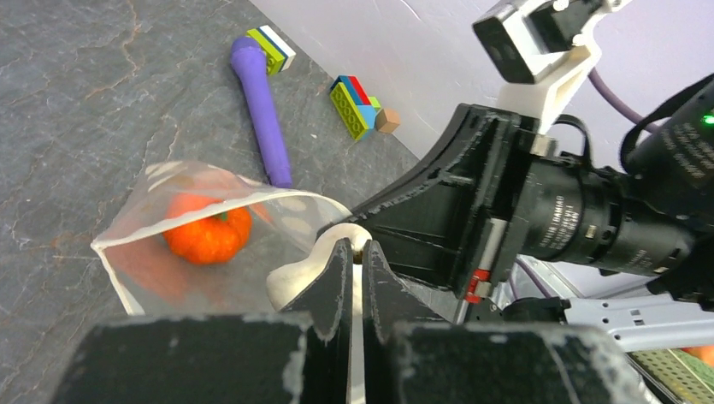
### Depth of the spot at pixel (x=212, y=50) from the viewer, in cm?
Seen from the camera, the spot at pixel (x=212, y=50) lies at a depth of 53.4 cm.

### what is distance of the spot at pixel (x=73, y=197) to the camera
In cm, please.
Looking through the camera, the spot at pixel (x=73, y=197) is about 34.7 cm away.

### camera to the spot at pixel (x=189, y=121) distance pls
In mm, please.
In camera coordinates, the spot at pixel (x=189, y=121) has a depth of 455 mm.

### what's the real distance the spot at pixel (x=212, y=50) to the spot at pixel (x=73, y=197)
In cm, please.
The distance separating the spot at pixel (x=212, y=50) and the spot at pixel (x=73, y=197) is roughly 29.0 cm.

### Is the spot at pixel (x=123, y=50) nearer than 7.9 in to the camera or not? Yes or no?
no

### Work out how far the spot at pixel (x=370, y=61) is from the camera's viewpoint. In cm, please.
The spot at pixel (x=370, y=61) has a depth from the camera of 65.2 cm.

